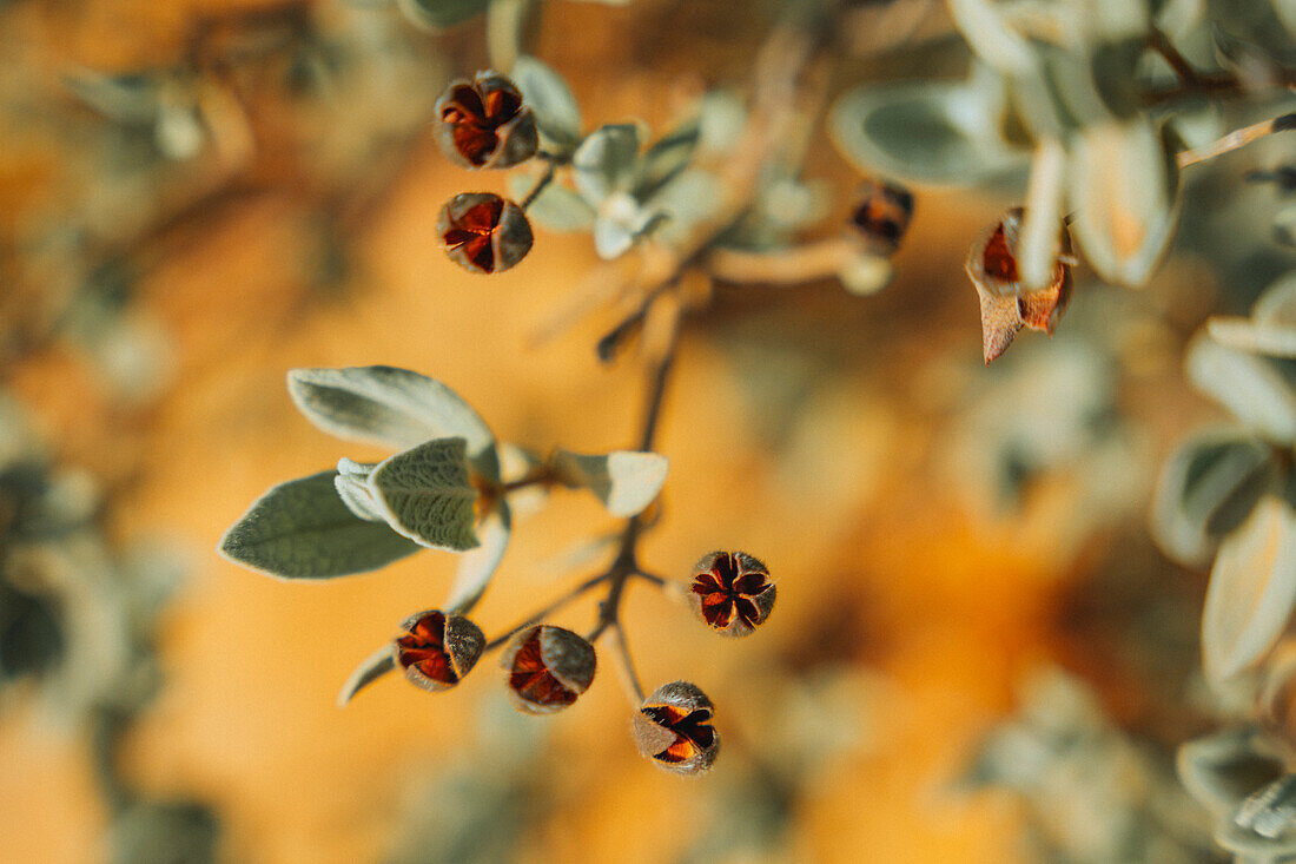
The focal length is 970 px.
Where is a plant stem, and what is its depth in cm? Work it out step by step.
Pixel: (548, 609)
Edges: (482, 650), (609, 572)
Size in the image = sqrt((609 - 482)**2 + (650 - 572)**2) = 149 px
Physical size ~ 1.3 cm
Distance = focal length * physical size / size in the image = 970 * 1.3 / 149 = 8.5 cm
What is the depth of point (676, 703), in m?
0.078
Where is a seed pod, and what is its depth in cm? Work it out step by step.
Pixel: (1010, 288)
Edges: (1002, 353), (1015, 208)
Size in the image = sqrt((1015 - 1002)**2 + (353 - 208)**2) = 146 px
Physical size ~ 1.1 cm
Distance = focal length * physical size / size in the image = 970 * 1.1 / 146 = 7.3 cm
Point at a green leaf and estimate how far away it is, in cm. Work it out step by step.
Pixel: (389, 410)
Edges: (288, 382), (493, 439)
Size in the image = sqrt((493 - 288)**2 + (439 - 382)**2) = 213 px
Physical size ~ 1.9 cm
Distance = focal length * physical size / size in the image = 970 * 1.9 / 213 = 8.7 cm
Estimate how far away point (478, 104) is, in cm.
7.8
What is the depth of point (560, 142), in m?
0.088
